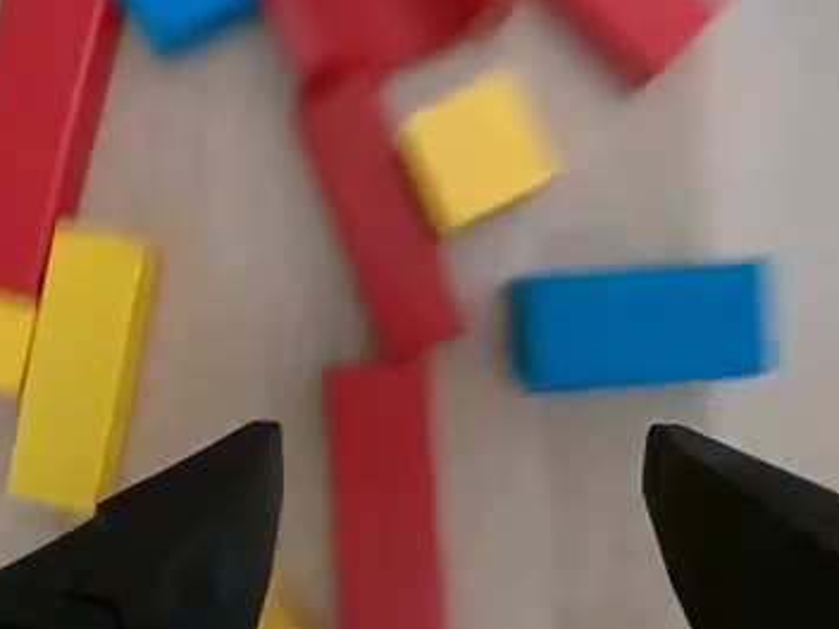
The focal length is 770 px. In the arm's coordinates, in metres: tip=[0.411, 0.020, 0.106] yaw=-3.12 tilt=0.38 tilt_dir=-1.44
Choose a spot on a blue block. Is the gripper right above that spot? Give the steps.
Blue block: pixel (639, 325)
Spot straight below the gripper: (455, 389)
Gap right in the image ~ 0.045 m
Gap up in the image ~ 0.018 m
Image right, in the arm's axes = (cos(yaw), sin(yaw)) = (cos(-3.12), sin(-3.12)) = (-1.000, -0.022)
Image up, in the arm's axes = (-sin(yaw), cos(yaw)) = (0.022, -1.000)
Move = gap right * image right + gap up * image up = 0.045 * (-1.000, -0.022) + 0.018 * (0.022, -1.000) = (-0.045, -0.019) m
Target = tip + move = (0.411, 0.020) + (-0.045, -0.019) = (0.366, 0.001) m
Length of the move = sqrt((-0.045)**2 + (-0.019)**2) = 0.049 m
Lined up (within 0.02 m)? 0.049 >= 0.02, so no
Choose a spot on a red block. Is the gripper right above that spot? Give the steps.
Red block: pixel (375, 394)
Spot straight below the gripper: (455, 389)
Gap right in the image ~ -0.022 m
Gap up in the image ~ -0.001 m
Image right, in the arm's axes = (cos(yaw), sin(yaw)) = (cos(-3.12), sin(-3.12)) = (-1.000, -0.022)
Image up, in the arm's axes = (-sin(yaw), cos(yaw)) = (0.022, -1.000)
Move = gap right * image right + gap up * image up = -0.022 * (-1.000, -0.022) + (-0.001) * (0.022, -1.000) = (0.022, 0.001) m
Target = tip + move = (0.411, 0.020) + (0.022, 0.001) = (0.433, 0.021) m
Length of the move = sqrt(0.022**2 + 0.001**2) = 0.022 m
Lined up (within 0.02 m)? 0.022 >= 0.02, so no
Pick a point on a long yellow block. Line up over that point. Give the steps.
Long yellow block: pixel (98, 279)
Spot straight below the gripper: (455, 389)
Gap right in the image ~ -0.096 m
Gap up in the image ~ 0.030 m
Image right, in the arm's axes = (cos(yaw), sin(yaw)) = (cos(-3.12), sin(-3.12)) = (-1.000, -0.022)
Image up, in the arm's axes = (-sin(yaw), cos(yaw)) = (0.022, -1.000)
Move = gap right * image right + gap up * image up = -0.096 * (-1.000, -0.022) + 0.030 * (0.022, -1.000) = (0.097, -0.028) m
Target = tip + move = (0.411, 0.020) + (0.097, -0.028) = (0.508, -0.008) m
Length of the move = sqrt(0.097**2 + (-0.028)**2) = 0.101 m
Lined up to begin with (within 0.02 m)? 0.101 >= 0.02, so no
